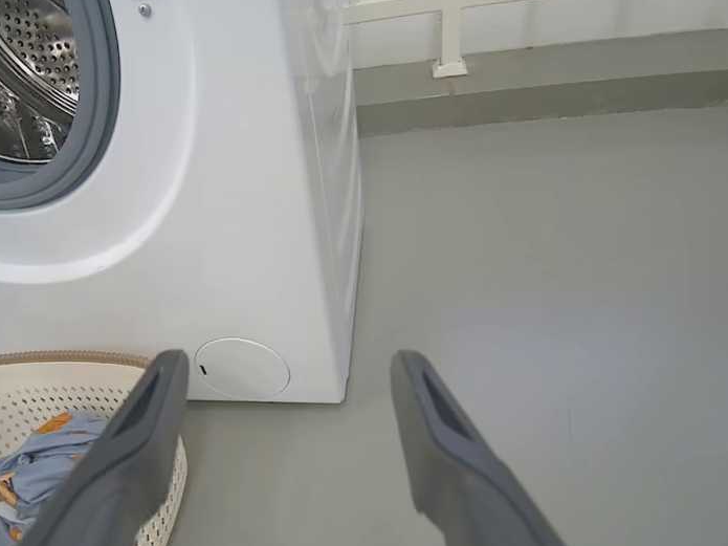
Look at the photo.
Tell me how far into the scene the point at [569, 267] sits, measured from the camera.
I'd estimate 72.5 cm.
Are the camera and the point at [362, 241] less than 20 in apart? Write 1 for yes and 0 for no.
0
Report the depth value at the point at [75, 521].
I'd estimate 5.6 cm.
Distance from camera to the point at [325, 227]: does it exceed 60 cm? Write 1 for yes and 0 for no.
0
